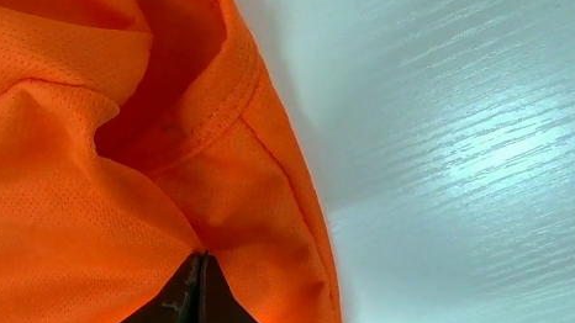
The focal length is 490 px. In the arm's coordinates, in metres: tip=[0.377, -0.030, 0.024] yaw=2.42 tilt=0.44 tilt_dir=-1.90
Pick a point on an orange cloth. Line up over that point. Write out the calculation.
Orange cloth: at (52, 120)
Spot straight below the gripper: (210, 244)
Offset right in the image ≈ -0.041 m
Offset up in the image ≈ 0.045 m
Image right, in the arm's axes = (cos(yaw), sin(yaw)) = (cos(2.42), sin(2.42)) = (-0.751, 0.661)
Image up, in the arm's axes = (-sin(yaw), cos(yaw)) = (-0.661, -0.751)
Move = offset right × image right + offset up × image up = -0.041 × (-0.751, 0.661) + 0.045 × (-0.661, -0.751) = (0.001, -0.061) m
Goal = tip + move = (0.377, -0.030) + (0.001, -0.061) = (0.378, -0.091) m
Length of the move = √(0.001² + (-0.061)²) = 0.061 m
Lined up to begin with (within 0.02 m)? 0.061 ≥ 0.02, so no
